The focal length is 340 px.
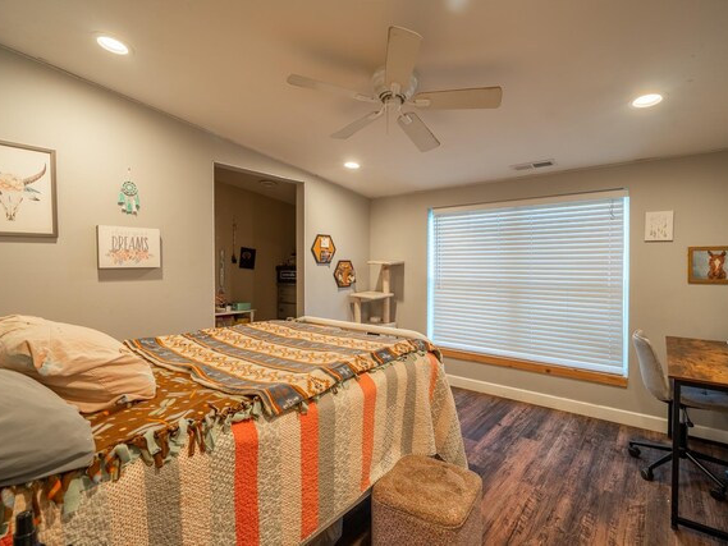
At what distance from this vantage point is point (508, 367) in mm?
3482

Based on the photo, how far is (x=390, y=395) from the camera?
1661mm

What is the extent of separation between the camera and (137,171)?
247 centimetres

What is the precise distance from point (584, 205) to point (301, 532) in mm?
3297

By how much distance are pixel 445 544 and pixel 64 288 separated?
2535 mm

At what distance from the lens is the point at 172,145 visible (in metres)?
2.62

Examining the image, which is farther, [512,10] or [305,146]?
[305,146]

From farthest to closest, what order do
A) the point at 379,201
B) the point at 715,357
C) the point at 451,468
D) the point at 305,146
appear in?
the point at 379,201 > the point at 305,146 > the point at 715,357 > the point at 451,468

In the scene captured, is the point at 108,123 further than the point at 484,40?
Yes

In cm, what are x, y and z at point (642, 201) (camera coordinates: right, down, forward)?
(234, -60, 276)

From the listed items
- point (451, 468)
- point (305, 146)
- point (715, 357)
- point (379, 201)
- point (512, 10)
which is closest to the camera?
point (512, 10)

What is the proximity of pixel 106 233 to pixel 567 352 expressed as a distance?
390 centimetres

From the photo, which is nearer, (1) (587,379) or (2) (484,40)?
(2) (484,40)

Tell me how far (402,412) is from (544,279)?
2.31 meters

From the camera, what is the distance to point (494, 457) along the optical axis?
7.85 ft

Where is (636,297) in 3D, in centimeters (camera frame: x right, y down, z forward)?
(232, 21, 280)

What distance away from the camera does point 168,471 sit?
92 cm

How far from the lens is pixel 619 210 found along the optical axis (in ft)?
9.47

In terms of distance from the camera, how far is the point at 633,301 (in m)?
2.81

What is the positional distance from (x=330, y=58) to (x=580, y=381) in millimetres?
3315

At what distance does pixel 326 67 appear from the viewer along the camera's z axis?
1812mm

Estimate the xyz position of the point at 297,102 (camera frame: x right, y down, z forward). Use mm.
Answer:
(-420, -1089, 2178)

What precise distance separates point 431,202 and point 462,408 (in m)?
2.26
